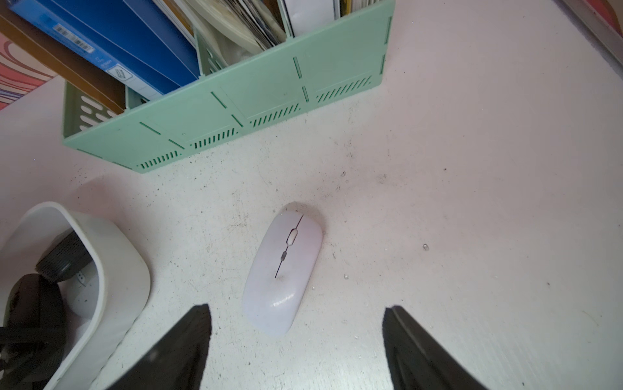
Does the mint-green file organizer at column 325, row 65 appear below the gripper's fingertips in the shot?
No.
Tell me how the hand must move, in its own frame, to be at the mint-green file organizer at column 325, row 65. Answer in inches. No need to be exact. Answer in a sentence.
In the end effector's own frame, reaching the mint-green file organizer at column 325, row 65 takes a move of 1 in right, 4 in up and 7 in forward.
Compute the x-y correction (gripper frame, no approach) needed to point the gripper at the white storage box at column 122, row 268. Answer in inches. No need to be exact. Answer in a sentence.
In gripper coordinates, pointing the fingers straight at the white storage box at column 122, row 268 calls for a shift of 7 in left and 3 in down.
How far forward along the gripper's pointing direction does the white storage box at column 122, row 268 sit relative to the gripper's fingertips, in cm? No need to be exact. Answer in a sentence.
The approach-axis offset between the TCP and the white storage box at column 122, row 268 is 11 cm.
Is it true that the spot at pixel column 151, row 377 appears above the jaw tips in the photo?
No.
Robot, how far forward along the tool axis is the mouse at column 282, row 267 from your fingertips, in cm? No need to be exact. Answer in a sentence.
The approach-axis offset between the TCP and the mouse at column 282, row 267 is 9 cm.
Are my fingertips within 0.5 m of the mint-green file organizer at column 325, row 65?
Yes
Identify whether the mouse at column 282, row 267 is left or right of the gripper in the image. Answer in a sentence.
Horizontally, the mouse at column 282, row 267 is offset from the gripper to the left.
